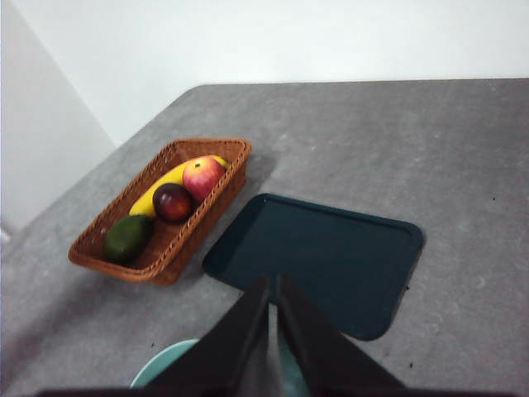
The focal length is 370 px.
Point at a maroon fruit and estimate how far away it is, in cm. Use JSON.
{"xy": [173, 201], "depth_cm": 58.4}
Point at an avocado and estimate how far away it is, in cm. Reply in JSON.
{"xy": [127, 236], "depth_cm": 56.1}
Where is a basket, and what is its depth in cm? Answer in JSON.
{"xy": [222, 193], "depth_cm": 59.1}
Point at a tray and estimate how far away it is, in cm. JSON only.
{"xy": [331, 256], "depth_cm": 48.1}
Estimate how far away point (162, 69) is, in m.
1.065
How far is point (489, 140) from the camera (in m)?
0.554
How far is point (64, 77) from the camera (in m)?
1.207
